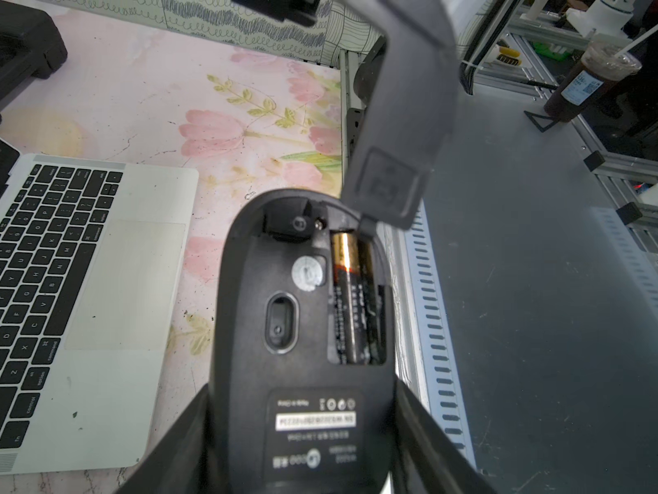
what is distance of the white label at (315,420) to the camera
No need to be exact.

about 7 cm

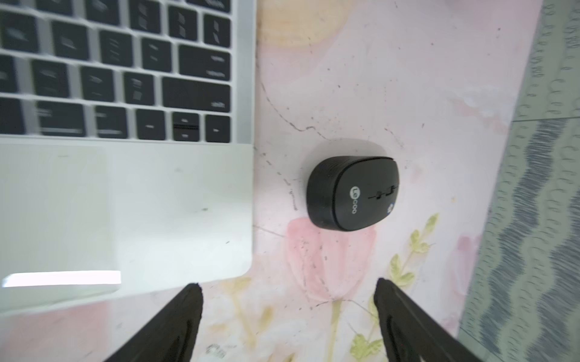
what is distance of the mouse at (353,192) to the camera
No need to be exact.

about 16 cm

